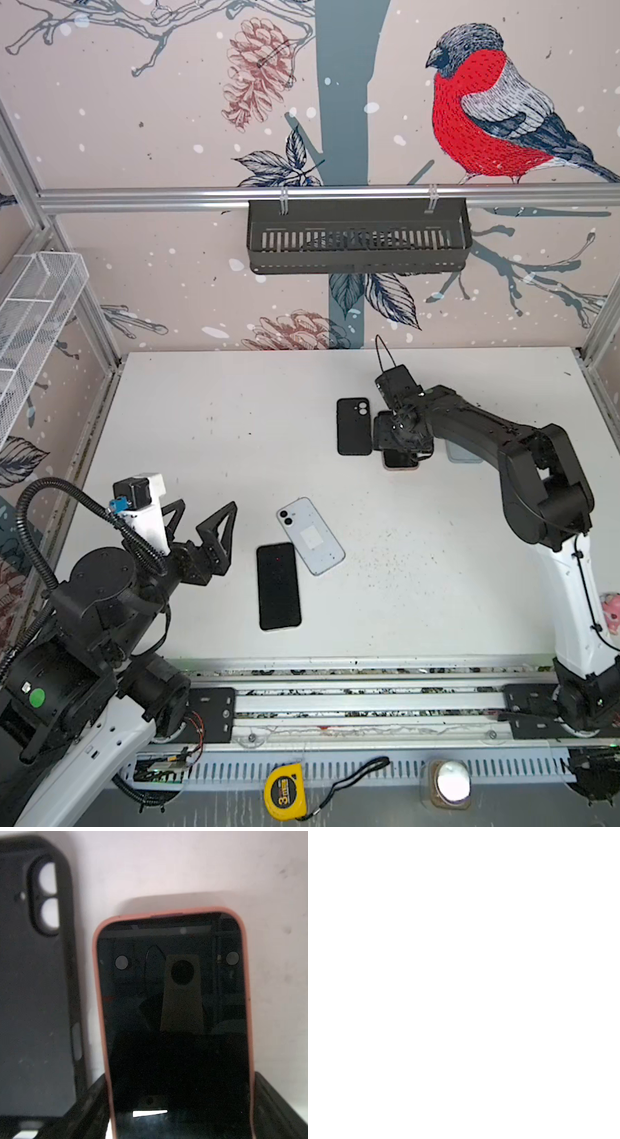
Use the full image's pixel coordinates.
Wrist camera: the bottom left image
Prompt: Give me the range from the camera to the pink case seen at (x=176, y=912). Report lengths in centimeters.
Response: 7.3

Prompt: Is it the empty black case seen at (x=3, y=990) or the phone seen at (x=173, y=1004) that's farther from the camera?
Response: empty black case

Prompt: How far is the surface at (x=110, y=953) from where the picture was taken? Report lengths in centimeters.
Response: 8.1

Prompt: What's the distance from my viewpoint to the surface at (x=202, y=983)? Report lengths in centimeters.
Response: 7.5

Prompt: 4.9 centimeters — is the surface at (x=222, y=970) closer than that to the camera?
Response: No

Prompt: What's the depth to the surface at (x=304, y=935)? Report lengths in centimeters.
Response: 7.4

